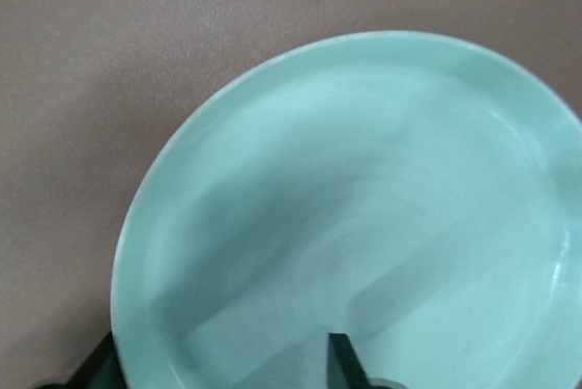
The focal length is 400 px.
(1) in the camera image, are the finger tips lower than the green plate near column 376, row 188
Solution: Yes.
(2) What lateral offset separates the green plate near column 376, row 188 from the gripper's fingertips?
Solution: 5.5 centimetres to the right.
